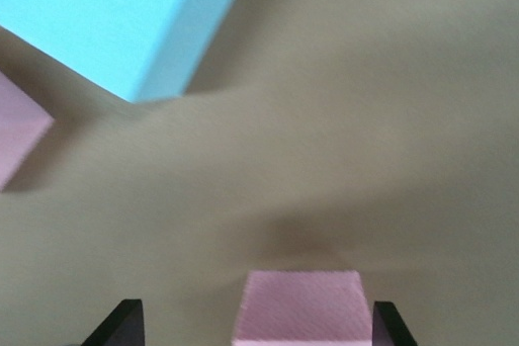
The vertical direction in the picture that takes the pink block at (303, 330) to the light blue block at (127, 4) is up.
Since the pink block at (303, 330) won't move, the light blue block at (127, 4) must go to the right in the image to meet it.
